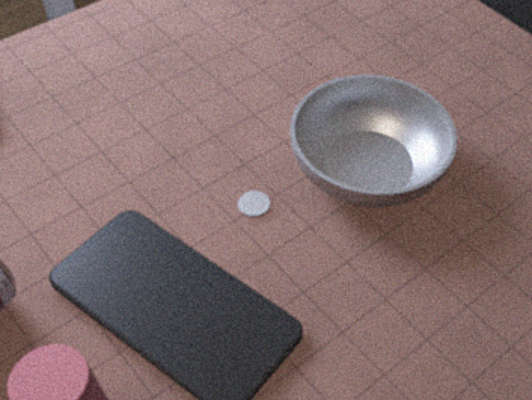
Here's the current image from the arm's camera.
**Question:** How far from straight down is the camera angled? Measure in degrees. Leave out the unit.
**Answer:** 40

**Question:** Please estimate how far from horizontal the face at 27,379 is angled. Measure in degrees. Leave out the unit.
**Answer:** 0

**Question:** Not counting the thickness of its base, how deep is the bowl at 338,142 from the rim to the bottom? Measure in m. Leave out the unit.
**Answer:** 0.030

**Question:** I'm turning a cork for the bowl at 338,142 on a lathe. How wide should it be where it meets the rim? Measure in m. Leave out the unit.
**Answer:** 0.102

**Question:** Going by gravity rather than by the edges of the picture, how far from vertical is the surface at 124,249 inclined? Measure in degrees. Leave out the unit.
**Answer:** 90

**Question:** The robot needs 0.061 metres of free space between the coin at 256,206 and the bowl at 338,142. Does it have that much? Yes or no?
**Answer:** No

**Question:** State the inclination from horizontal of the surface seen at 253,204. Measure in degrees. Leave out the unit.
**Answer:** 0

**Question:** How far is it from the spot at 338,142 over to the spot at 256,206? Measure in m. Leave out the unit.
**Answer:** 0.078

